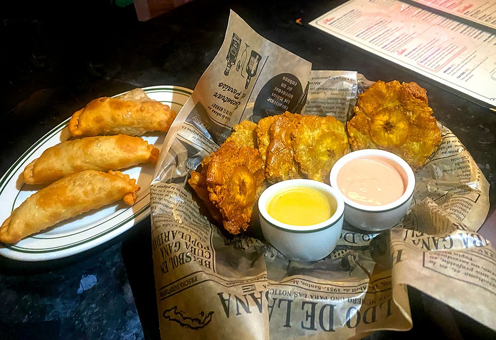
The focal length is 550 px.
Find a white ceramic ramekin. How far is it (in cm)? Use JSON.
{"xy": [376, 212], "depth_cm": 41.5}
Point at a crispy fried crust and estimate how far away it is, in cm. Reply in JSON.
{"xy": [89, 157], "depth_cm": 52.8}
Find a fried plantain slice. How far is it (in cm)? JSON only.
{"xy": [234, 184], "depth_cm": 42.4}
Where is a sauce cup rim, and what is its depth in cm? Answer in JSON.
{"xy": [300, 183], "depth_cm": 43.9}
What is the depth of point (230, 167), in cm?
42.8
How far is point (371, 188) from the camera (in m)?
0.441
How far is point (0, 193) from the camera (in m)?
0.518
